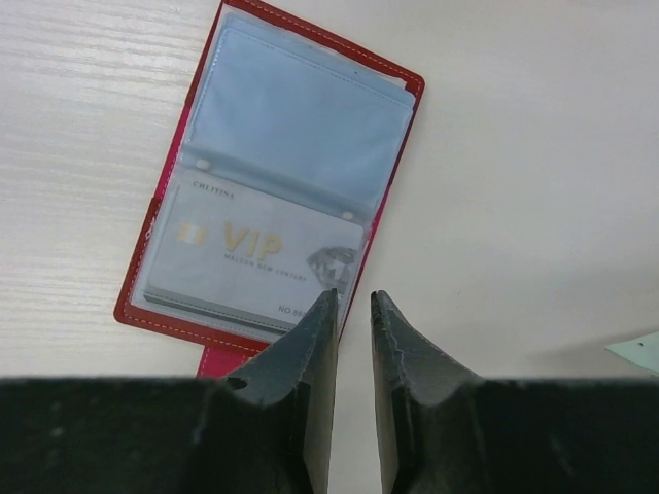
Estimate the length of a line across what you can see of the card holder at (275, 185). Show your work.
Physical size ~ 10.1 cm
Opposite edges: (164, 166), (373, 237)
Apparent size = sqrt((373 - 164)**2 + (237 - 166)**2) = 221 px
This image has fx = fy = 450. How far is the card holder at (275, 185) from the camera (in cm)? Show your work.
Depth = focal length * physical size / apparent size = 450 * 10.1 / 221 = 20.6 cm
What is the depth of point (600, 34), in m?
0.259
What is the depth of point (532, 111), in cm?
25.0
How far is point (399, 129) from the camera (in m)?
0.218
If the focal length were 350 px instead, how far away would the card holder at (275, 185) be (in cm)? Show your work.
Depth = focal length * physical size / apparent size = 350 * 10.1 / 221 = 16.0 cm
